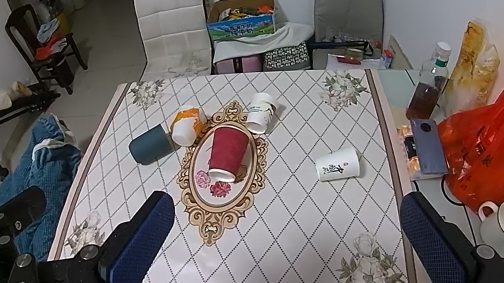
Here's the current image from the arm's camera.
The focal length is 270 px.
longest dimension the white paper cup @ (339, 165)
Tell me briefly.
around 96 millimetres

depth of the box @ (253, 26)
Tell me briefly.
Its depth is about 1312 millimetres.

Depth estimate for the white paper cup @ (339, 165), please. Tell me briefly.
The camera is 584 millimetres from the white paper cup @ (339, 165).

